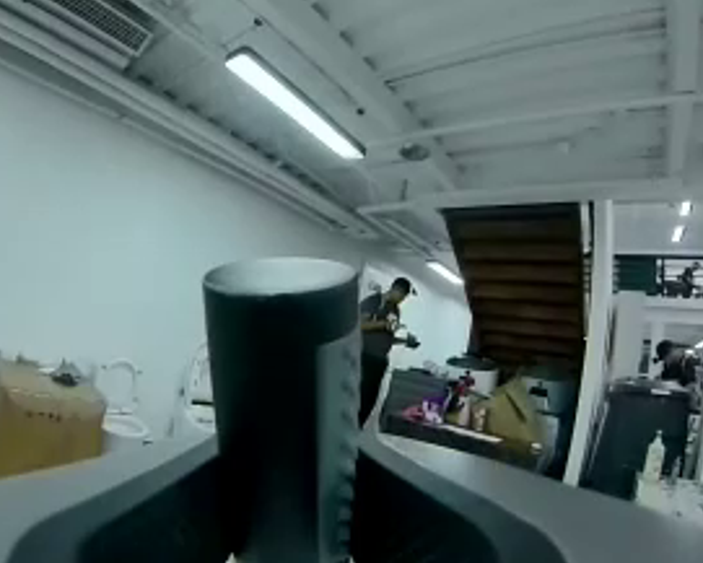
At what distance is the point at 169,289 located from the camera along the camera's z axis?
3.041 meters

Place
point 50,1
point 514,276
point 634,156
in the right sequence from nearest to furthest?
point 50,1 < point 634,156 < point 514,276

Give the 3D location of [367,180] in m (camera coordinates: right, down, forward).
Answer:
(0.164, -0.991, 3.790)

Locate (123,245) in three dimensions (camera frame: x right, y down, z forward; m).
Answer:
(-1.742, -0.263, 2.686)

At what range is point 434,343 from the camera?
23.110ft

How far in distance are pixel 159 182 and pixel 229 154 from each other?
0.630 meters

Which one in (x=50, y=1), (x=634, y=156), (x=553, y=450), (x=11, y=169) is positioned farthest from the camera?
(x=553, y=450)

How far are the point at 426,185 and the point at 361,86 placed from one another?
1.755 metres

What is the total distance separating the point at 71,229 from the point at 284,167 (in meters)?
2.156

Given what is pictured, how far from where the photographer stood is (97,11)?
1.634 metres

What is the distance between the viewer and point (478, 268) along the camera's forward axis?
4314mm

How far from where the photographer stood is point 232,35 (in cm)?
206.3

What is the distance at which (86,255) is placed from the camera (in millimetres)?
2467

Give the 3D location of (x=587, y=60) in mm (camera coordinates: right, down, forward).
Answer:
(1319, -1159, 1828)

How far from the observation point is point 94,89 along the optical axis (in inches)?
90.21

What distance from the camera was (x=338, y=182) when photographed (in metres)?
4.067

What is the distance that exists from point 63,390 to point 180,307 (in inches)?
53.14

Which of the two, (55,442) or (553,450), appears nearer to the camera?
(55,442)

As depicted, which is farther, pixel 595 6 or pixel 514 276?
pixel 514 276

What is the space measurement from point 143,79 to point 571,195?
138.49 inches

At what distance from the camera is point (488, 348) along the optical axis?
4987mm

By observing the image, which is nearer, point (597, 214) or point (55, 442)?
point (55, 442)

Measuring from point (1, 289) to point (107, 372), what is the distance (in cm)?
93.7
